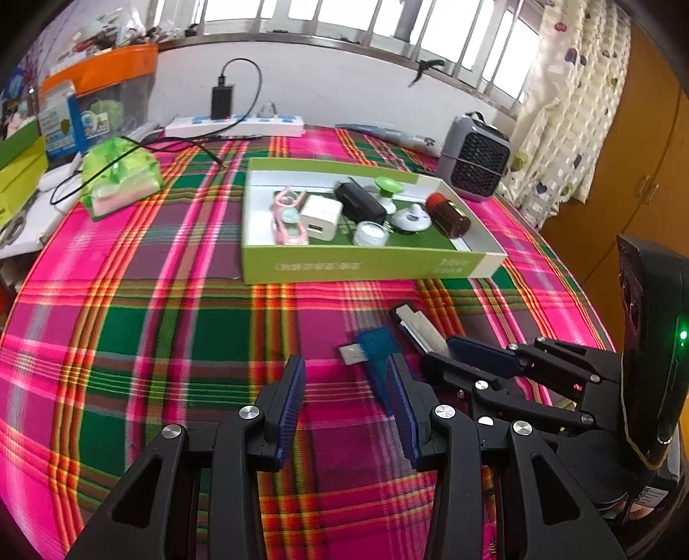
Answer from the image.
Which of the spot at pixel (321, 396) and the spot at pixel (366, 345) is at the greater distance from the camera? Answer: The spot at pixel (366, 345).
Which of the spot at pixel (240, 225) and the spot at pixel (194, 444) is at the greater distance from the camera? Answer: The spot at pixel (240, 225).
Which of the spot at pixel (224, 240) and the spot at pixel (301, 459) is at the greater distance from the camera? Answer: The spot at pixel (224, 240).
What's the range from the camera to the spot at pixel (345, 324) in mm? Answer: 175 millimetres.
